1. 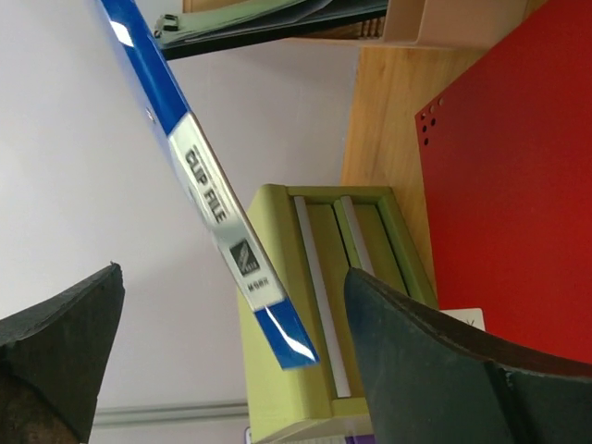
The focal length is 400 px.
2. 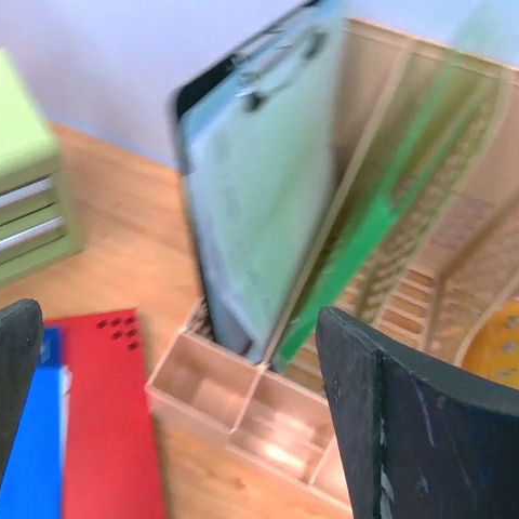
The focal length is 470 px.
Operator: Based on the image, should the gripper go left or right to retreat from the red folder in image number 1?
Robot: left
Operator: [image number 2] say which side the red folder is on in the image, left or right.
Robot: left
